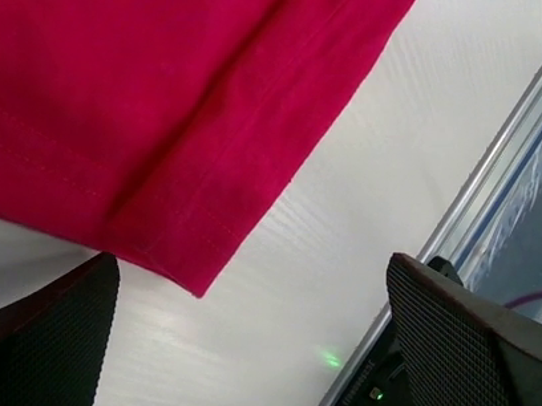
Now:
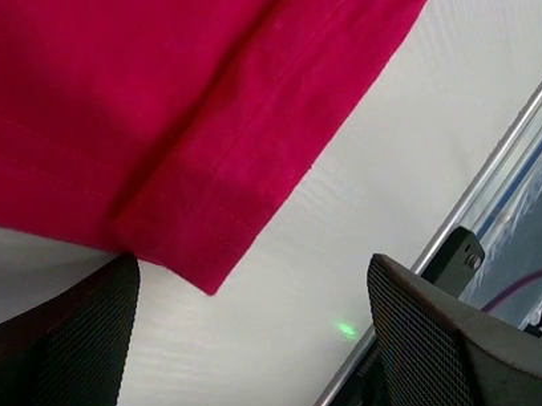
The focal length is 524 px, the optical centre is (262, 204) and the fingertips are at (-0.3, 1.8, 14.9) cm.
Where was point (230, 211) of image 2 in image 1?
[216, 217]
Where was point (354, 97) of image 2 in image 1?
[328, 118]
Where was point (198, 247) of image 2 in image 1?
[187, 249]
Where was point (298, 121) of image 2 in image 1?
[278, 137]
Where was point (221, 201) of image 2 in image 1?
[208, 206]
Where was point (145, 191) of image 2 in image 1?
[139, 194]
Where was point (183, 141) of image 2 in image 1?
[176, 149]
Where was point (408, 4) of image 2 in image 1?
[374, 39]
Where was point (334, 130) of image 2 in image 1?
[311, 147]
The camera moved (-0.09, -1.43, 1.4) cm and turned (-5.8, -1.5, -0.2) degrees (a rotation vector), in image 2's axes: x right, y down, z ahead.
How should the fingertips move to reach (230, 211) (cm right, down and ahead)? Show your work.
Match in image 1: (216, 217)
Lens distortion: small
With the camera's turn undone = (216, 217) rotated by (5.8, 1.5, 0.2) degrees = (230, 164)
Shift in y = 164 − 211 = -47 px
Pixels from centre = 164 − 204 = -40 px
Depth = (focal length × move down − pixels from centre × move ahead) / shift = (524 × (-1.43) − (-40) × 1.4) / (-47) = (-749.32 − (-56)) / (-47) = -693.32 / (-47) = 14.8 cm
Right of the camera = (x − centre x) × depth / focal length = (230 − 262) × 14.8 / 524 = -0.9 cm
Down from the camera = (y − centre y) × depth / focal length = (211 − 204) × 14.8 / 524 = 0.2 cm
From the fingertips = (right, down, depth) − fingertips = (-0.9, 0.2, 14.8) − (-0.3, 1.8, 14.9) = (-0.6, -1.6, -0.1) cm
If I closed now, would that point be between the fingertips? maybe
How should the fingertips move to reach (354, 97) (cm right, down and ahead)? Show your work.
Match in image 1: (328, 118)
Lens distortion: small
With the camera's turn undone = (328, 118) rotated by (5.8, 1.5, 0.2) degrees = (344, 62)
Shift in y = 62 − 97 = -35 px
Pixels from centre = 62 − 204 = -142 px
Depth = (focal length × move down − pixels from centre × move ahead) / shift = (524 × (-1.43) − (-142) × 1.4) / (-35) = (-749.32 − (-198.8)) / (-35) = -550.52 / (-35) = 15.7 cm
Right of the camera = (x − centre x) × depth / focal length = (354 − 262) × 15.7 / 524 = 2.8 cm
Down from the camera = (y − centre y) × depth / focal length = (97 − 204) × 15.7 / 524 = -3.2 cm
From the fingertips = (right, down, depth) − fingertips = (2.8, -3.2, 15.7) − (-0.3, 1.8, 14.9) = (3.1, -5.0, 0.8) cm
If I closed now, would that point be between the fingertips? no
